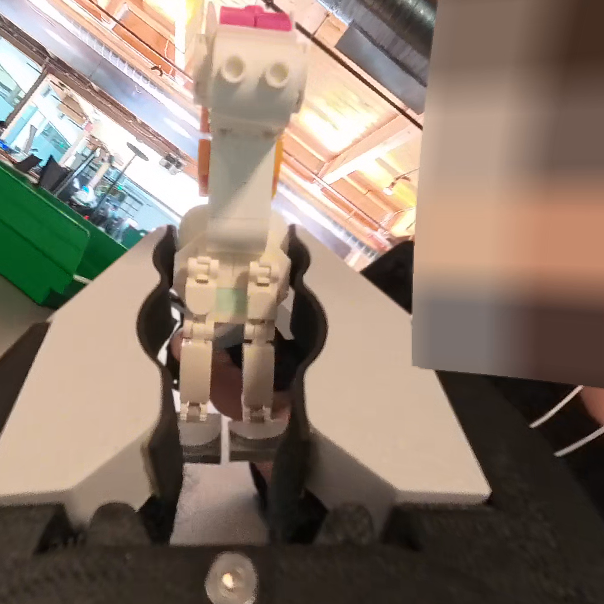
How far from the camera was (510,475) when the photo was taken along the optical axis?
73mm

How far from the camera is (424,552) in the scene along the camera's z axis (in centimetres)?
6.2

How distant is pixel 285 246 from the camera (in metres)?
0.13

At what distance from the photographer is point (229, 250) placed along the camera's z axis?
116 millimetres

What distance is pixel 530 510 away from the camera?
68 mm

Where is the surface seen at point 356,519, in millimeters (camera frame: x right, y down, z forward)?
(6, 28, 63)

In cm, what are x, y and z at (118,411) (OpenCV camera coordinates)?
(-3.1, 1.8, 7.2)

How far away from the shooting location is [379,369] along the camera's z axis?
0.09m

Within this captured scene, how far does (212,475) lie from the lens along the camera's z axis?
38.9 centimetres

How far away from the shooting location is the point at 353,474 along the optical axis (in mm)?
71

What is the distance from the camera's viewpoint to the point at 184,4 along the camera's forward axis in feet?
13.38
